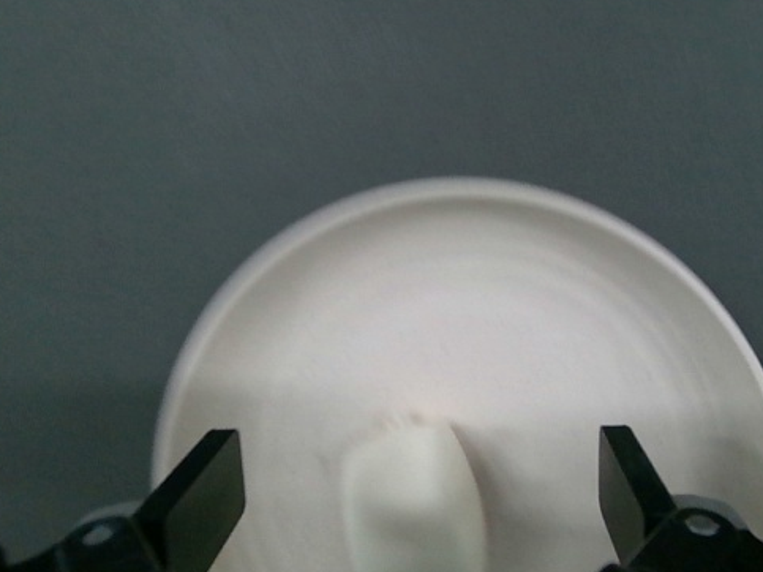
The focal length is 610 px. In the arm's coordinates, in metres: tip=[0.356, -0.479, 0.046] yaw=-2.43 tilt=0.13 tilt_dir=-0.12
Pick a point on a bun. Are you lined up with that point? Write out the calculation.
Bun: pixel (411, 508)
Going straight down, the gripper lands at: (445, 413)
Offset right in the picture ≈ -0.011 m
Offset up in the picture ≈ -0.030 m
Picture right, in the arm's axes = (cos(yaw), sin(yaw)) = (cos(-2.43), sin(-2.43)) = (-0.757, -0.653)
Picture up, in the arm's axes = (-sin(yaw), cos(yaw)) = (0.653, -0.757)
Move = offset right × picture right + offset up × picture up = -0.011 × (-0.757, -0.653) + (-0.030) × (0.653, -0.757) = (-0.011, 0.030) m
Goal = tip + move = (0.356, -0.479) + (-0.011, 0.030) = (0.345, -0.449) m
Distance to move = √((-0.011)² + 0.030²) = 0.032 m
Lined up (within 0.02 m)? 0.032 ≥ 0.02, so no
